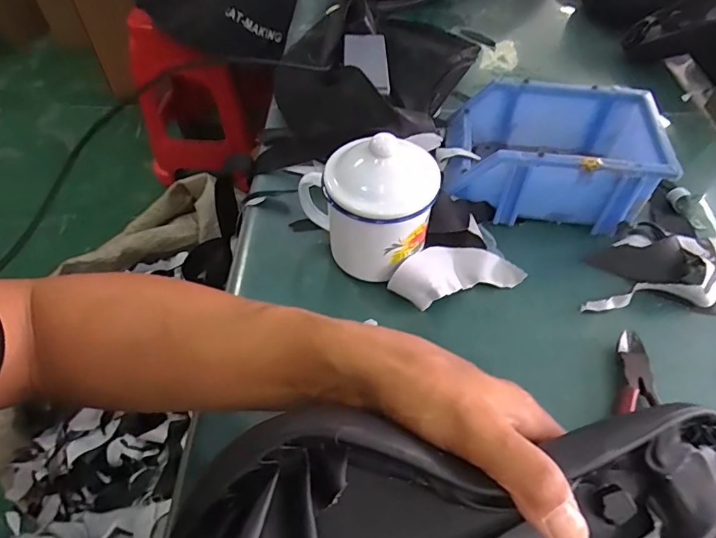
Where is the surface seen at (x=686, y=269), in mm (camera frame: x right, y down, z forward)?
(277, 1, 402)

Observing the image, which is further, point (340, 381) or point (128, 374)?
point (128, 374)

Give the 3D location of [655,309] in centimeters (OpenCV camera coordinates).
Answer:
(23.9, 3.2, 38.3)

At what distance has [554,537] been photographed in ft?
0.57

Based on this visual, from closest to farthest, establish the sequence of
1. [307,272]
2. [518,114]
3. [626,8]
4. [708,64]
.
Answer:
[307,272] < [518,114] < [708,64] < [626,8]

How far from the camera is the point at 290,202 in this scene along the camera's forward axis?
451 millimetres

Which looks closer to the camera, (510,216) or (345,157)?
(345,157)

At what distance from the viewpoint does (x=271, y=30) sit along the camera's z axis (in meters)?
1.16

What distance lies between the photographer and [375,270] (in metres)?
0.38

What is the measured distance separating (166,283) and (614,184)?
0.35 meters

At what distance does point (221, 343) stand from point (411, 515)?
12.0 cm

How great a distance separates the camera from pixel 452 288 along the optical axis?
0.38 meters

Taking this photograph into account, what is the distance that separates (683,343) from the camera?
1.191 ft

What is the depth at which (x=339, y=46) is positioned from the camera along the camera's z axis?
0.55 metres

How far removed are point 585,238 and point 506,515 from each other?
1.019ft

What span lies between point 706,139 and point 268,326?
0.57 m

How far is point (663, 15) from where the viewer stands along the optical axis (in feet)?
2.03

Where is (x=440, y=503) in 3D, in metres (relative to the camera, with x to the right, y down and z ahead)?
(0.034, 0.098, 0.199)

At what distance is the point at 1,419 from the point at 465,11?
1005 mm

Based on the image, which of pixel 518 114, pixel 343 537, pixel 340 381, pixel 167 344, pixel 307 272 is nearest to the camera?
pixel 343 537

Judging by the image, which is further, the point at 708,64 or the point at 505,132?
the point at 708,64

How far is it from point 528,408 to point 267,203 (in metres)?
0.31

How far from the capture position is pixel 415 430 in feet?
0.65
